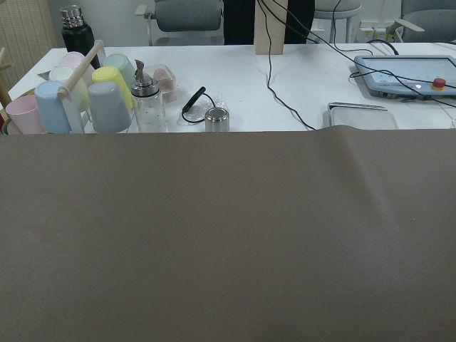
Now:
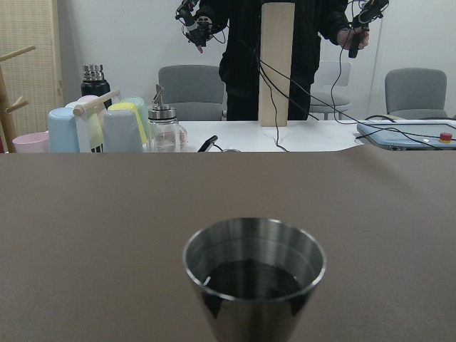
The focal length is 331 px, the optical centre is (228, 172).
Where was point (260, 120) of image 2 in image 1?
[255, 46]
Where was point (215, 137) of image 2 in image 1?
[203, 88]
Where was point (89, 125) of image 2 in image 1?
[76, 93]
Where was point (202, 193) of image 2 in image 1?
[180, 198]
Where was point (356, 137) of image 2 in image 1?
[351, 74]
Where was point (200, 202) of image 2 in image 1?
[177, 211]
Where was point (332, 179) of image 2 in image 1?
[298, 177]
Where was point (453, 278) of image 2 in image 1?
[362, 306]
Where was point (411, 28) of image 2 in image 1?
out of view
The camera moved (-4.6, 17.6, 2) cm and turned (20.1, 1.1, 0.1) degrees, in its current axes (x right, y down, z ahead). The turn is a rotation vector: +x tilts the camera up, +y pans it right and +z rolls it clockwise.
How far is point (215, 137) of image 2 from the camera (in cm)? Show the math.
In image 1: (203, 88)
Lens distortion: small
Without the rotation = (203, 88) rotated by (-20.1, -1.1, -0.1) degrees = (197, 206)
Parallax in y = 206 - 137 = 69 px
Pixels from centre = 206 - 172 = 34 px
Depth = (focal length * move down - pixels from centre * move ahead) / parallax = (331 * 17.6 - 34 * 2) / 69 = (5825.6 - 68) / 69 = 5757.6 / 69 = 83.4 cm
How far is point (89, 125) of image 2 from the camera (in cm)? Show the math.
In image 1: (76, 93)
Lens distortion: small
Without the rotation = (76, 93) rotated by (-20.1, -1.1, -0.1) degrees = (71, 211)
Parallax in y = 211 - 125 = 86 px
Pixels from centre = 211 - 172 = 39 px
Depth = (focal length * move down - pixels from centre * move ahead) / parallax = (331 * 17.6 - 39 * 2) / 86 = (5825.6 - 78) / 86 = 5747.6 / 86 = 66.8 cm
